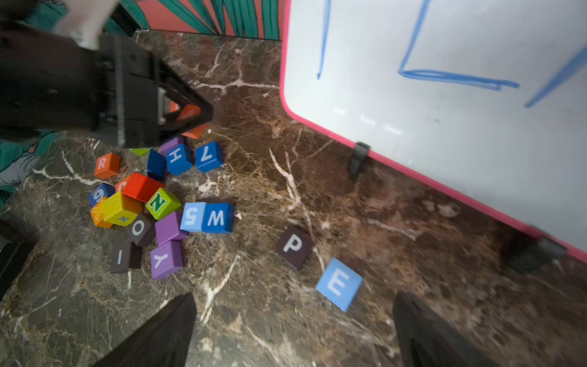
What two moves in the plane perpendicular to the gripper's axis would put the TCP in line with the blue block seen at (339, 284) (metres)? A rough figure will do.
0.04 to the right, 0.06 down

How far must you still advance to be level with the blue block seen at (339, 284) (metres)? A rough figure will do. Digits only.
0.06

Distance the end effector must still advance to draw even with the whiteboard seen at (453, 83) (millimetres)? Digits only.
92

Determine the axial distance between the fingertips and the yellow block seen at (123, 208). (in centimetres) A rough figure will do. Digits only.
15

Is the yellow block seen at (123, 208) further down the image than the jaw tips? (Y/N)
N

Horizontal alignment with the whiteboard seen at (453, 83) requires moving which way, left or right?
right

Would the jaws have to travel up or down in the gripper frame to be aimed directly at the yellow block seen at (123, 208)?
down

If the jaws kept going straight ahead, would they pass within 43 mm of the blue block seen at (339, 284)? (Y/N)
N

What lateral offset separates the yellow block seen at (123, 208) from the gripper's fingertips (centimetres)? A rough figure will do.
21 to the left

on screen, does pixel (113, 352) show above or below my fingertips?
below

